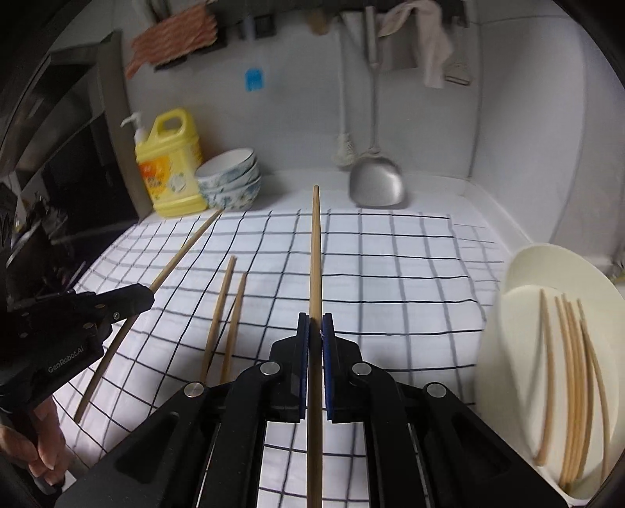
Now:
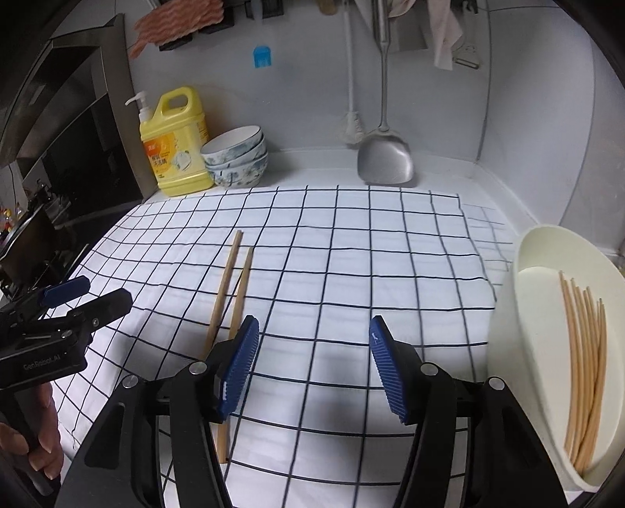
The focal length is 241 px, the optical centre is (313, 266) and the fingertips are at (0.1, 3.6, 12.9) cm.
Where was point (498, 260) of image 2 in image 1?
[488, 280]
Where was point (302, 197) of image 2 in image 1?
[294, 222]
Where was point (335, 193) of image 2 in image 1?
[327, 218]
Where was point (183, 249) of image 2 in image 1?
[178, 273]
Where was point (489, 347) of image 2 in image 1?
[477, 368]
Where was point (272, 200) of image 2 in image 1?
[265, 224]
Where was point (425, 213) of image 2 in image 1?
[415, 235]
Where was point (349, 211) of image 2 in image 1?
[341, 236]
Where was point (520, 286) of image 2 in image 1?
[508, 306]
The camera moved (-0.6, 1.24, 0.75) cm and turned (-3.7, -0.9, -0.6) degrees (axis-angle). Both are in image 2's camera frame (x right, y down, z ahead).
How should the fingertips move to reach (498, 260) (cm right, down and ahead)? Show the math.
Match in image 1: (488, 280)
Lens distortion: too large to triangulate
Depth: about 24.4 cm
Right of the camera: about 24.0 cm
Down from the camera: about -0.8 cm
Offset = (right, down, depth) - fingertips = (24.0, -0.8, 24.4) - (0.1, 3.6, 12.9) = (23.9, -4.4, 11.5) cm
Would closing now pinch that exact spot? no
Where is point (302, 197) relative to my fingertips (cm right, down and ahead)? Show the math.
Match in image 1: (294, 222)
Lens distortion: small
Corrected for the turn = (294, 222) rotated by (3.7, 0.9, 0.6) degrees = (298, 206)
Parallax in y = 206 - 197 = 9 px, too small to triangulate
Depth: about 34.8 cm
Right of the camera: about -1.7 cm
Down from the camera: about -10.2 cm
Offset = (right, down, depth) - fingertips = (-1.7, -10.2, 34.8) - (0.1, 3.6, 12.9) = (-1.8, -13.8, 21.9) cm
Would closing now pinch that exact spot? no
